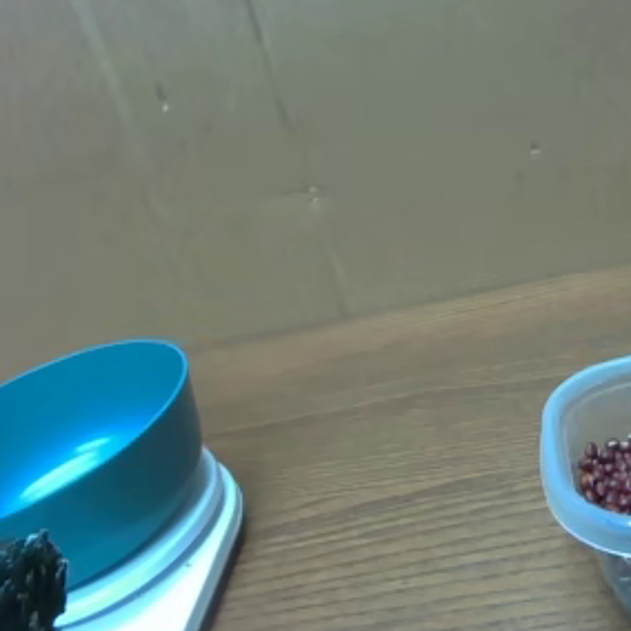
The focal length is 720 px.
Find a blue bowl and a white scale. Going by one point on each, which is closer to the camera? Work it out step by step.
Blue bowl: at (65, 454), depth: about 44.7 cm
White scale: at (136, 616), depth: about 34.8 cm
Comparison: 34.8 < 44.7
Closer: white scale
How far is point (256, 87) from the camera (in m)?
0.59
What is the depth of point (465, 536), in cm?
37.0
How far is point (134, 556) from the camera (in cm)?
35.8
